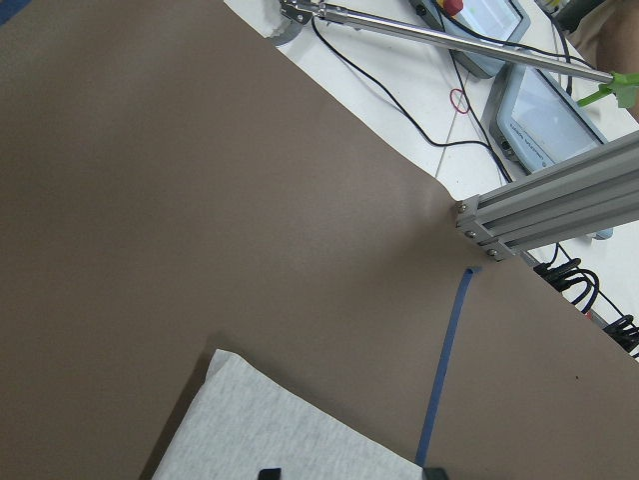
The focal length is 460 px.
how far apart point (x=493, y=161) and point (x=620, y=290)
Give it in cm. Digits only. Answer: 34.7
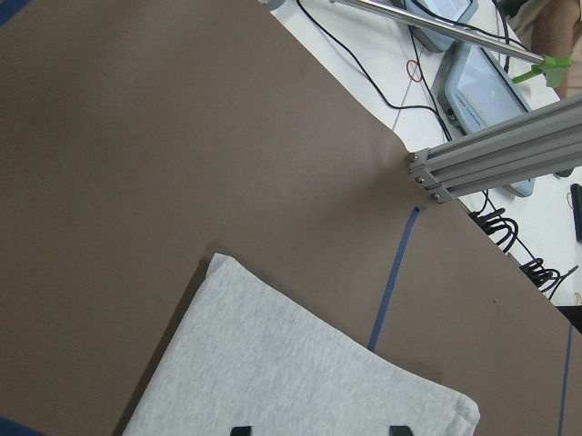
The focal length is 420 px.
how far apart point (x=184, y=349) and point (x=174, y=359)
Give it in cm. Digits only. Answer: 1.0
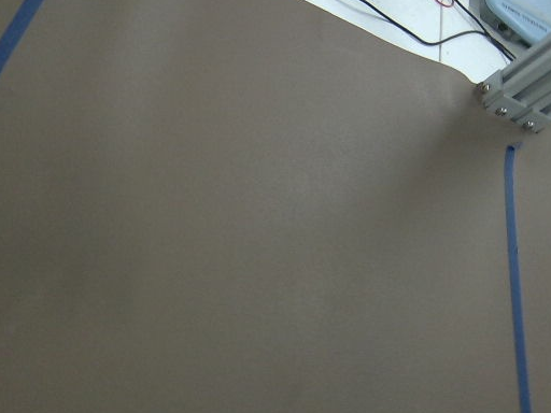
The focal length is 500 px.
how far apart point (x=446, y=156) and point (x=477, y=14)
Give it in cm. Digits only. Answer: 38.8
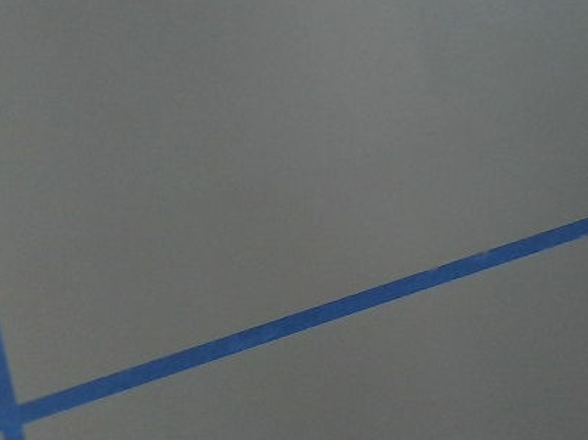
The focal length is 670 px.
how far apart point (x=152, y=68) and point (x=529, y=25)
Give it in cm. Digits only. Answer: 23.0
